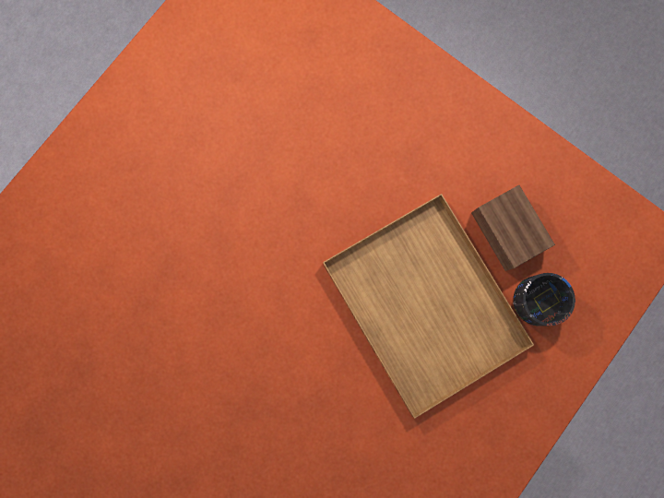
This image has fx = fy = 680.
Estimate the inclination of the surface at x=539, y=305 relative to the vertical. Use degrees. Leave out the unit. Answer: 90
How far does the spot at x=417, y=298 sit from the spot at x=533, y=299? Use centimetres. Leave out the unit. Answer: 18
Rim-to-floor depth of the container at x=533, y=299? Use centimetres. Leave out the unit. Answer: 5
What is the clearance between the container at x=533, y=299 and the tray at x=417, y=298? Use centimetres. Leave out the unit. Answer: 1
